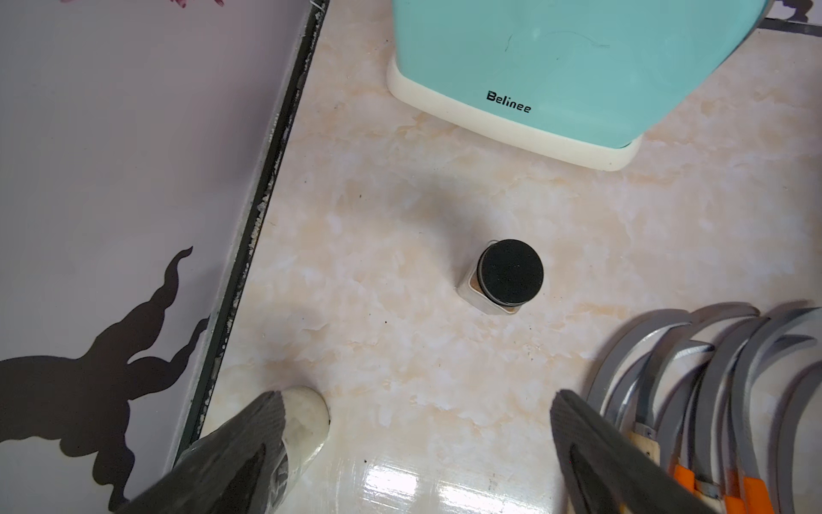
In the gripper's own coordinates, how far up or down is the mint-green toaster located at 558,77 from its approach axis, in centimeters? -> Shift 9.6 cm up.
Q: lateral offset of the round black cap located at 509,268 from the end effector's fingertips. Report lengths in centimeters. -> About 6.3 cm right, I think.
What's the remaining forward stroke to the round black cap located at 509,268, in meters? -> Roughly 0.102 m.
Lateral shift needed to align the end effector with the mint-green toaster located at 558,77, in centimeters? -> 11.4 cm right or so.
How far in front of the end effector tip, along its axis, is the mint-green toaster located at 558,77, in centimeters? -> Around 19.7 cm forward.
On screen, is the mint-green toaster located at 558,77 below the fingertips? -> No.
